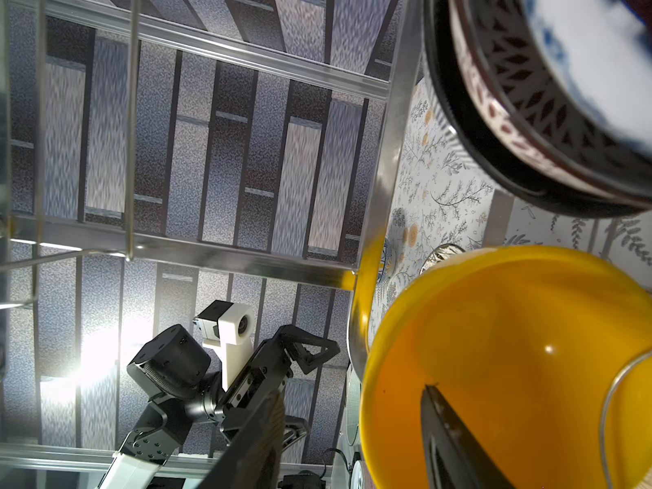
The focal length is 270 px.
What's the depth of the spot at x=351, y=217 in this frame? 0.713m
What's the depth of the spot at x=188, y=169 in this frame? 0.692m
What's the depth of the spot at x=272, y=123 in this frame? 0.681m
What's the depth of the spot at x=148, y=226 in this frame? 0.707m
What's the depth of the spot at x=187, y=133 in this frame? 0.681m
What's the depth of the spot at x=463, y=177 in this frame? 0.310m
